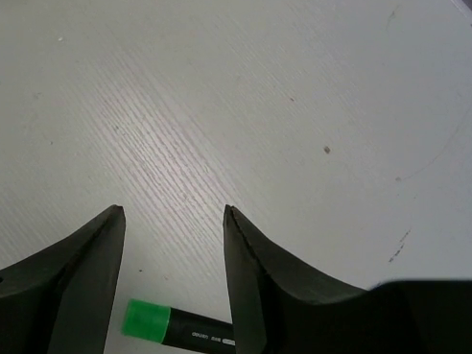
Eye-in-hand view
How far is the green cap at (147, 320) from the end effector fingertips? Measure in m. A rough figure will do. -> Distance is 0.16 meters.
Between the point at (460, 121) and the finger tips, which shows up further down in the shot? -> The finger tips are further down in the shot.
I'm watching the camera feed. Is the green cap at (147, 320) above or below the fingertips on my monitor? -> The green cap at (147, 320) appears below the fingertips in the 2D image.
